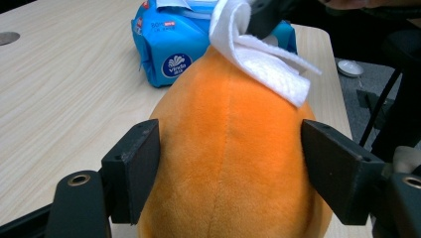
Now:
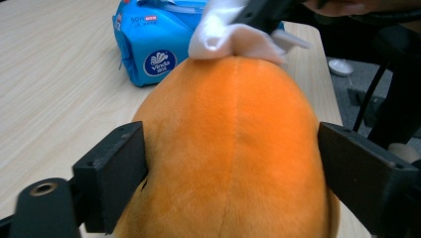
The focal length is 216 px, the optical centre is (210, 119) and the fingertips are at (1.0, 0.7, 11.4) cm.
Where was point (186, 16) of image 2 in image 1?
[202, 22]
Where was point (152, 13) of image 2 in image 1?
[171, 19]
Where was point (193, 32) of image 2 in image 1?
[208, 37]
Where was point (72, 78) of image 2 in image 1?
[94, 79]
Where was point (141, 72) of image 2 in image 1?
[159, 74]
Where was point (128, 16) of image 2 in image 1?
[148, 21]
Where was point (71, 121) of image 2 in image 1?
[96, 118]
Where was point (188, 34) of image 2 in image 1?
[204, 38]
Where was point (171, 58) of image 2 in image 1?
[187, 61]
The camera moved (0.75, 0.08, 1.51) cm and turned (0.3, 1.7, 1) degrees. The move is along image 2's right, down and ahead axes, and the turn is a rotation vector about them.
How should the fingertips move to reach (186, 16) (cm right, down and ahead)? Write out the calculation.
In image 1: (202, 22)
Lens distortion: small
Without the rotation = (202, 22) rotated by (-0.3, -1.7, -1) degrees = (194, 23)
Disparity in x = 194 - 186 = 8 px, too small to triangulate
Depth by eye ≈ 23.3 cm
Right of the camera = (x - centre x) × depth / focal length = (186 - 210) × 23.3 / 216 = -2.6 cm
Down from the camera = (y - centre y) × depth / focal length = (16 - 119) × 23.3 / 216 = -11.1 cm
Offset = (right, down, depth) - fingertips = (-2.6, -11.1, 23.3) - (1.0, 0.7, 11.4) = (-3.6, -11.8, 11.9) cm
Between the fingers? no
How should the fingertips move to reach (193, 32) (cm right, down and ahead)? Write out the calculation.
In image 1: (208, 37)
Lens distortion: small
Without the rotation = (208, 37) rotated by (-0.3, -1.7, -1) degrees = (200, 38)
Disparity in x = 200 - 193 = 7 px, too small to triangulate
Depth by eye ≈ 23.2 cm
Right of the camera = (x - centre x) × depth / focal length = (193 - 210) × 23.2 / 216 = -1.8 cm
Down from the camera = (y - centre y) × depth / focal length = (32 - 119) × 23.2 / 216 = -9.3 cm
Offset = (right, down, depth) - fingertips = (-1.8, -9.3, 23.2) - (1.0, 0.7, 11.4) = (-2.8, -10.0, 11.8) cm
Between the fingers? no
